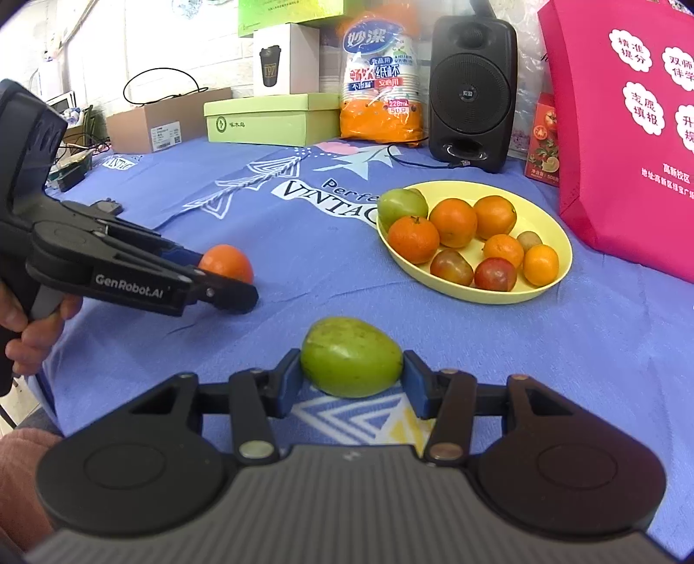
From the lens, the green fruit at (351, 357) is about 123mm away.
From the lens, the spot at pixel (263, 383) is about 100mm away.
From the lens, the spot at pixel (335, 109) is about 519mm away.
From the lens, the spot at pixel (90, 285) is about 105mm away.
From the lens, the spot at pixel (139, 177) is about 468mm away.
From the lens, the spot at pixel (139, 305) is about 124mm away.
